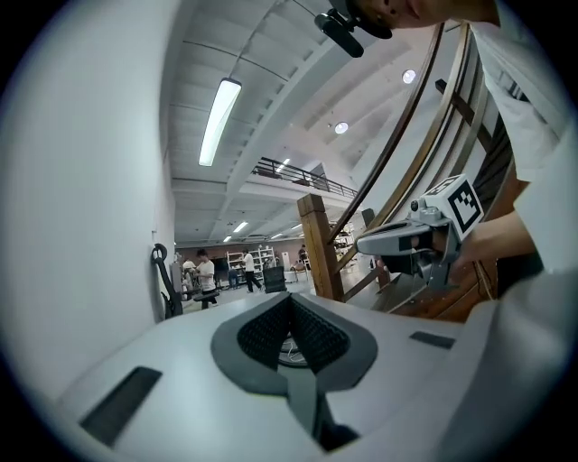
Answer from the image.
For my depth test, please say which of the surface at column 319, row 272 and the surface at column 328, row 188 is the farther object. The surface at column 328, row 188.
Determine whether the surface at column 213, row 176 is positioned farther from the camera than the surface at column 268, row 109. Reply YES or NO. YES.
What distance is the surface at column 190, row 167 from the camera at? 6.6 ft.
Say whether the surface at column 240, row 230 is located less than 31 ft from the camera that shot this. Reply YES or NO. YES.
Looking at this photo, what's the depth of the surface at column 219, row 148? 6.1 ft.
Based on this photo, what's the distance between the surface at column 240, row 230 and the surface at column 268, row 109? 14.3 ft.
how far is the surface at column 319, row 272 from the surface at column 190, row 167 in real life 8.8 ft.
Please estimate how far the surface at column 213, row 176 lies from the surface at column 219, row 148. 2.6 ft.
